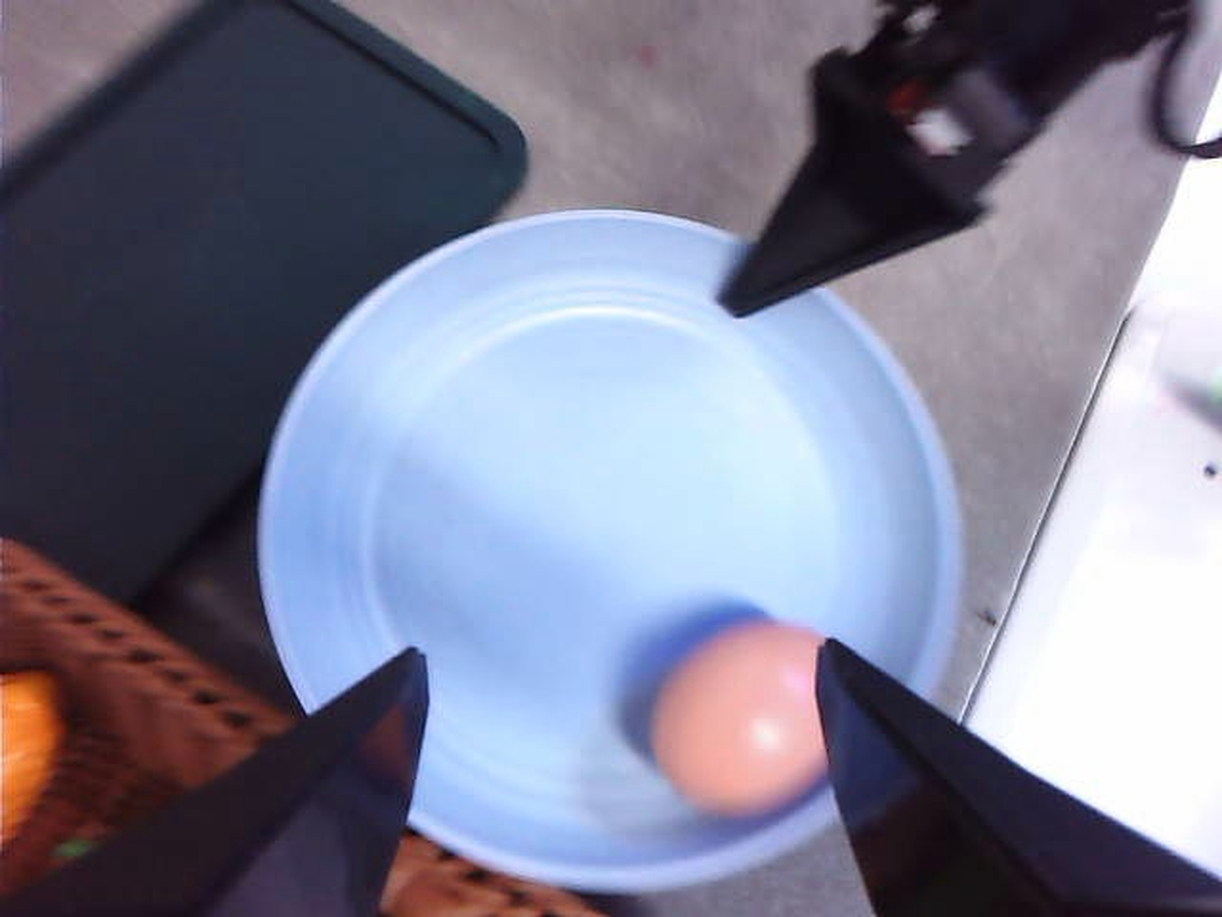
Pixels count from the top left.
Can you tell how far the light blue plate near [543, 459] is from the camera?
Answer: 30.4 cm
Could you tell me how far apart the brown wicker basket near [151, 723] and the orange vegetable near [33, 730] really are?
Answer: 3.5 cm
